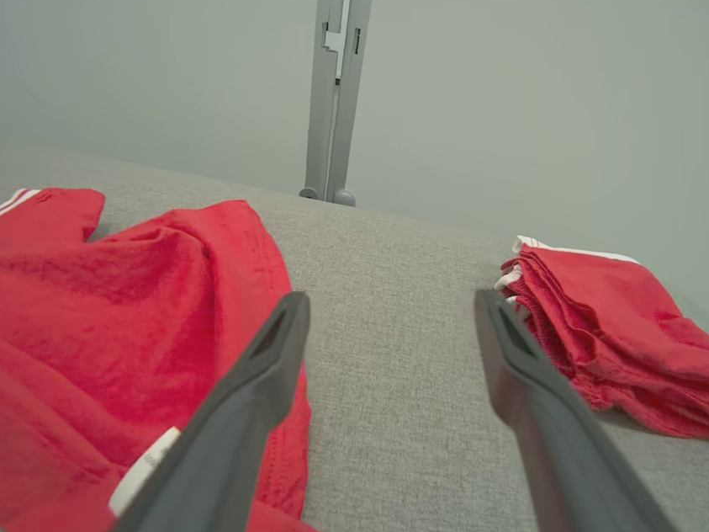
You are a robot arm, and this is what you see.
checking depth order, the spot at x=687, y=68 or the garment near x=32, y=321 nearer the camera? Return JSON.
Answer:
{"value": "garment near x=32, y=321"}
